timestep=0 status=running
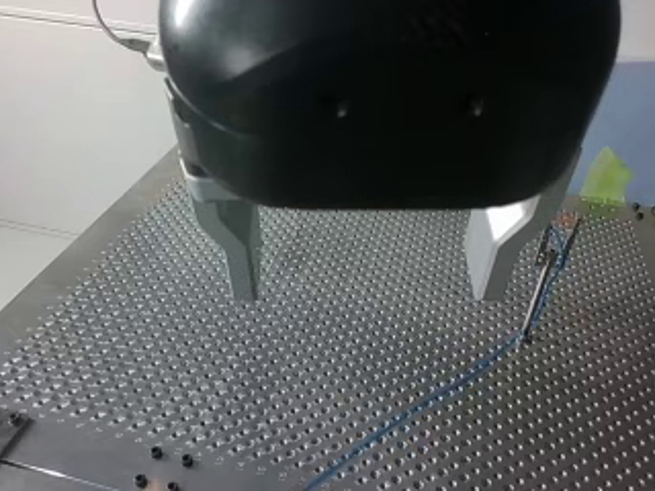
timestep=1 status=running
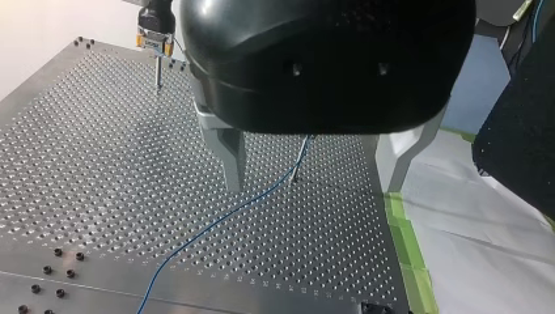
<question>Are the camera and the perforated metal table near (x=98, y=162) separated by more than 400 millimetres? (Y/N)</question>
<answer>Y</answer>
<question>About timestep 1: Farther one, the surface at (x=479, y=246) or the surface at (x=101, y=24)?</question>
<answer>surface at (x=101, y=24)</answer>
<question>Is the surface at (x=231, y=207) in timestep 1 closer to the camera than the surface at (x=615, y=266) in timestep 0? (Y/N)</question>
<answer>Y</answer>
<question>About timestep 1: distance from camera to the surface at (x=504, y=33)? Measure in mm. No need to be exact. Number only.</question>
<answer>1449</answer>
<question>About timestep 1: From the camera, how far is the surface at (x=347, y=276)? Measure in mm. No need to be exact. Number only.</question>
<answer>651</answer>
